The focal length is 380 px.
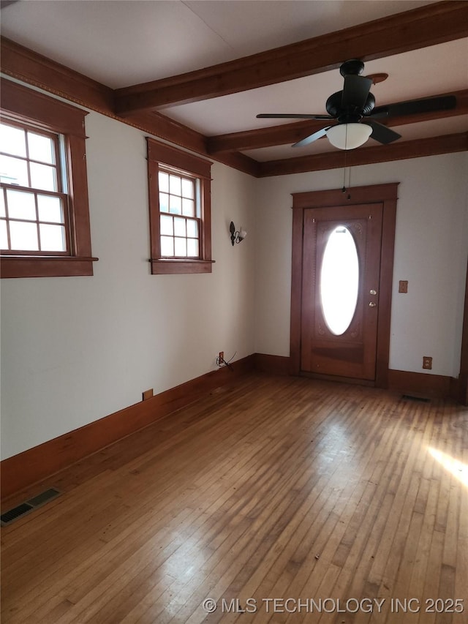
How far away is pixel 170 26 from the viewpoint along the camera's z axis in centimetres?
213

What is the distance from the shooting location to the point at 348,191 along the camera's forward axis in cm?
452

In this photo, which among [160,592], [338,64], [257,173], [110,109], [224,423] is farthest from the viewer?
[257,173]

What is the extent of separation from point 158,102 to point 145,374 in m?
2.26

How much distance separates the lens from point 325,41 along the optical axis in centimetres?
222

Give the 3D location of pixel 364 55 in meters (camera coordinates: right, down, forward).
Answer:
(0.75, -1.47, 2.16)

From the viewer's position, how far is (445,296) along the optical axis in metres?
4.15

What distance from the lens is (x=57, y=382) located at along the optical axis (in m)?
2.69

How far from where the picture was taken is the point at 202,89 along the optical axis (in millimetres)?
2660

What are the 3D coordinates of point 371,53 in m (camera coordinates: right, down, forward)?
(0.78, -1.47, 2.14)

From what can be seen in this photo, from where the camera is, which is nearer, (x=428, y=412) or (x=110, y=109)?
(x=110, y=109)

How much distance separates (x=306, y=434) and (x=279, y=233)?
2721 millimetres

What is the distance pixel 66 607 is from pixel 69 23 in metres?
2.93

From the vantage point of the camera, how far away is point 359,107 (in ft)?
7.30

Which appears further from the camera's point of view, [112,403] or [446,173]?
[446,173]

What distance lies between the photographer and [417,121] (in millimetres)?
3180

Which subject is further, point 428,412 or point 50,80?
point 428,412

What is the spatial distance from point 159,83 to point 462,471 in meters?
3.56

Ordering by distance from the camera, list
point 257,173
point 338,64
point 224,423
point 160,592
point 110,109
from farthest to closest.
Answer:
1. point 257,173
2. point 224,423
3. point 110,109
4. point 338,64
5. point 160,592

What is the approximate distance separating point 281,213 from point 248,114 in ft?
5.69

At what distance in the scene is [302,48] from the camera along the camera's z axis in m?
2.28

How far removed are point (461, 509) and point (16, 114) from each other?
365cm

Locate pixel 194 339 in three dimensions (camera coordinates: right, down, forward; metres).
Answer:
(-0.43, 0.30, 4.11)
